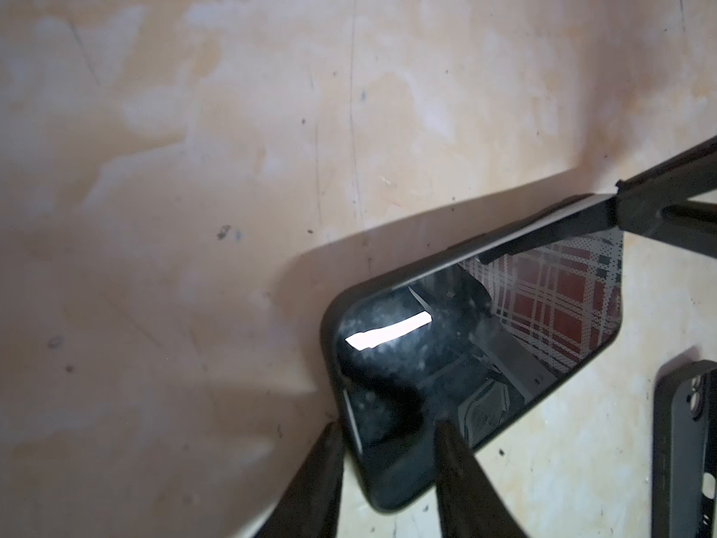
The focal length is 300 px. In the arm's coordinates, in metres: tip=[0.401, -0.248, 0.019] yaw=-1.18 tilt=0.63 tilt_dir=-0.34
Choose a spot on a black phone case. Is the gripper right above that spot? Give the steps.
Black phone case: pixel (685, 456)
Spot straight below the gripper: (383, 438)
Offset right in the image ≈ 0.246 m
Offset up in the image ≈ -0.078 m
Image right, in the arm's axes = (cos(yaw), sin(yaw)) = (cos(-1.18), sin(-1.18)) = (0.381, -0.925)
Image up, in the arm's axes = (-sin(yaw), cos(yaw)) = (0.925, 0.381)
Move = offset right × image right + offset up × image up = 0.246 × (0.381, -0.925) + (-0.078) × (0.925, 0.381) = (0.022, -0.257) m
New position = tip + move = (0.401, -0.248) + (0.022, -0.257) = (0.423, -0.505) m
Length of the move = √(0.022² + (-0.257)²) = 0.258 m
Lined up (within 0.02 m)? 0.258 ≥ 0.02, so no
